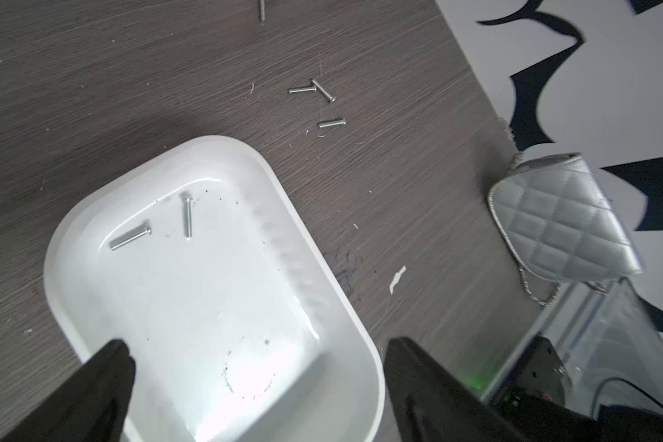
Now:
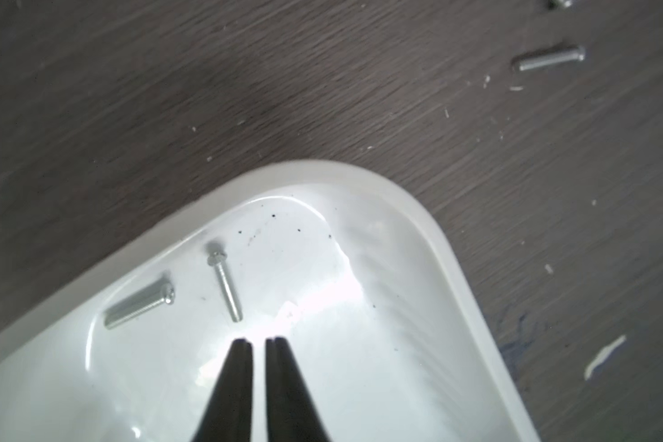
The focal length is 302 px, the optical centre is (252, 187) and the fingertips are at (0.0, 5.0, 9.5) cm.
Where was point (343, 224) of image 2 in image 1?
[242, 193]
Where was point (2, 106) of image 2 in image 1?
[66, 131]
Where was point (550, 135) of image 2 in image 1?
[341, 158]
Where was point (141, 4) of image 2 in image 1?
[142, 90]
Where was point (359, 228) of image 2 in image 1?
[250, 190]
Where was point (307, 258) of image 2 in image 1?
[225, 215]
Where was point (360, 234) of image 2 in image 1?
[251, 195]
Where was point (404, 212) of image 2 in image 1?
[266, 170]
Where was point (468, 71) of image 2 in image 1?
[297, 127]
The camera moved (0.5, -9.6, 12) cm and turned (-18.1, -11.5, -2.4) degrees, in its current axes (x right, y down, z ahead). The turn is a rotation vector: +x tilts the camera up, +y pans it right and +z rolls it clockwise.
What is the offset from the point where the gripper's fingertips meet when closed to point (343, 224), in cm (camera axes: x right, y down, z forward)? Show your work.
Same point in image 1: (242, 193)
Lens distortion: small
Without the rotation = (242, 193) rotated by (18.1, 11.5, 2.4) degrees = (306, 95)
Shift in y = 95 − 224 = -129 px
Pixels from centre = 95 − 187 = -92 px
Depth = (focal length × move down − pixels from centre × move ahead) ÷ shift = (302 × (-9.6) − (-92) × 12) ÷ (-129) = (-2899.2 − (-1104)) ÷ (-129) = -1795.2 ÷ (-129) = 13.9 cm
Right of the camera = (x − centre x) × depth ÷ focal length = (343 − 252) × 13.9 ÷ 302 = 4.2 cm
Down from the camera = (y − centre y) × depth ÷ focal length = (224 − 187) × 13.9 ÷ 302 = 1.7 cm
Offset = (right, down, depth) − fingertips = (4.2, 1.7, 13.9) − (0.0, 5.0, 9.5) = (4.2, -3.3, 4.4) cm
Would the fingertips close on that exact spot? no
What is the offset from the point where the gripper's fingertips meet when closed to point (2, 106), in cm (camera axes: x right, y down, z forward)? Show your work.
Same point in image 1: (66, 131)
Lens distortion: small
Without the rotation = (66, 131) rotated by (18.1, 11.5, 2.4) degrees = (130, 27)
Shift in x = 130 − 2 = 128 px
Pixels from centre = 130 − 252 = -122 px
Depth = (focal length × move right − pixels from centre × move ahead) ÷ shift = (302 × 0.5 − (-122) × 12) ÷ 128 = (151 − (-1464)) ÷ 128 = 1615 ÷ 128 = 12.6 cm
Right of the camera ≈ -10.5 cm
Down from the camera ≈ -3.2 cm
Offset = (right, down, depth) − fingertips = (-10.5, -3.2, 12.6) − (0.0, 5.0, 9.5) = (-10.5, -8.2, 3.1) cm
Would the fingertips close on that exact spot? no
